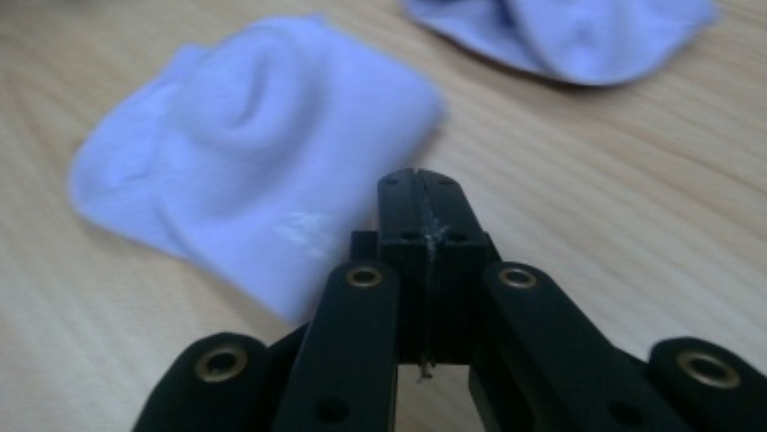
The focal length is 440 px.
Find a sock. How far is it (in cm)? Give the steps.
Pixel: (581, 13)
Edges: (410, 15), (715, 15)
Size in pixels = 715 - 410 = 305 px
True size ≈ 11.2 cm
Depth = focal length * true size / size in pixels = 440 * 11.2 / 305 = 16.2 cm
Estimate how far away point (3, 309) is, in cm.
12.7
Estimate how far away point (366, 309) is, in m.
0.065
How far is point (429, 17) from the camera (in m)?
0.168
